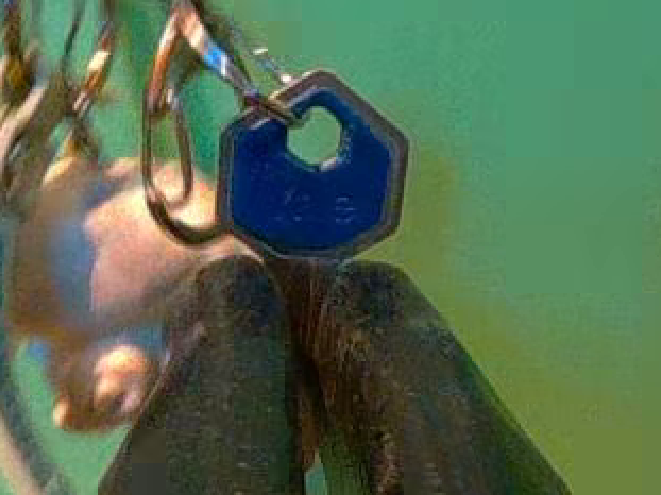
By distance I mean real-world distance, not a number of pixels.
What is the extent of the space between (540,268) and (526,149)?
1.5 cm

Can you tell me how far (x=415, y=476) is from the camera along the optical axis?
65 mm

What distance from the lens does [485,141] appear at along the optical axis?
107 millimetres

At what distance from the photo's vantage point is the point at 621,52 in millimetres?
97

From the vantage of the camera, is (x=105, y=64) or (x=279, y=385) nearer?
(x=279, y=385)

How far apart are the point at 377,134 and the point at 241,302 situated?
24 millimetres

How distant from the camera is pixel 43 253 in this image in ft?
0.35

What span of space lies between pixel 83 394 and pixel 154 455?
1.69 inches

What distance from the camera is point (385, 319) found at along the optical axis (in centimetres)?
8.5

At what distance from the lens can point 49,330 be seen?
106mm

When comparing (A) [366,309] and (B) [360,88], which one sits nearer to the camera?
(A) [366,309]

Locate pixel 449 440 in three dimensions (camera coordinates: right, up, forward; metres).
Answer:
(0.009, -0.015, 0.068)

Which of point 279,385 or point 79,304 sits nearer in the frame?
point 279,385

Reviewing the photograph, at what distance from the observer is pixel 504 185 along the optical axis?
108mm

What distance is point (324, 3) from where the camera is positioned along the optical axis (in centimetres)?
10.8

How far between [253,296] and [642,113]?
4.7 centimetres

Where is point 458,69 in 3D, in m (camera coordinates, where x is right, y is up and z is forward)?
(0.015, 0.021, 0.105)

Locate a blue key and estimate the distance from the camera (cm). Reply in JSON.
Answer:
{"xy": [311, 188], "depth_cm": 9.6}
